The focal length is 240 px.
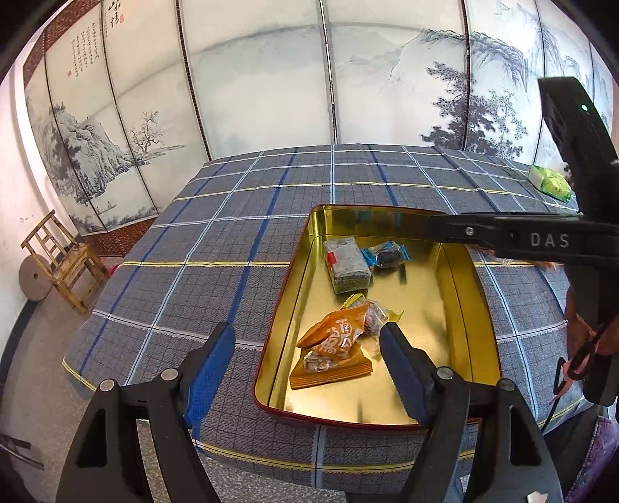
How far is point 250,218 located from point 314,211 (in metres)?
0.141

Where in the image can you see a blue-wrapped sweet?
(387, 255)

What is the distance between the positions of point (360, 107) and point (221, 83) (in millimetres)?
495

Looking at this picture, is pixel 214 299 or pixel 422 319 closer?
pixel 422 319

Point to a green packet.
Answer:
[549,181]

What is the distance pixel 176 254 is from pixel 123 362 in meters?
0.186

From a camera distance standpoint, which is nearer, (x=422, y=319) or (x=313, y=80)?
(x=422, y=319)

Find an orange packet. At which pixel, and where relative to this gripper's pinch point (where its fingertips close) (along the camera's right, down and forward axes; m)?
(332, 343), offset (0.019, 0.025, 0.040)

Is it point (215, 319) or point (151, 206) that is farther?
point (151, 206)

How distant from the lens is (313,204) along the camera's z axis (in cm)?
38.8

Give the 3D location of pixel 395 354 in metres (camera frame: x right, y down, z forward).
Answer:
(0.035, 0.036, 0.085)

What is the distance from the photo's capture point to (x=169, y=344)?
0.713ft

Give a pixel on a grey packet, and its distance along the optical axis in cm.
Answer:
(345, 267), 23.6 cm

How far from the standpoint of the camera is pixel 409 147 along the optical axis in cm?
59.2

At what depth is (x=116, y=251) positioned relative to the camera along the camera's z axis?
51.28 inches

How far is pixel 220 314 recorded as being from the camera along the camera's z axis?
9.59 inches

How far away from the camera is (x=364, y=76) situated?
0.585 m

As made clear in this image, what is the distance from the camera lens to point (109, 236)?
3.968 ft

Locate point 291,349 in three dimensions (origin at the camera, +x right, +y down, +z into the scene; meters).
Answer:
(-0.015, 0.079, 0.207)

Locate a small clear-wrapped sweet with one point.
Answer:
[371, 314]

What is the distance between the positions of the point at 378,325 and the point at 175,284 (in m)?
0.257

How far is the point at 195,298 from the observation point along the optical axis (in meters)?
0.263
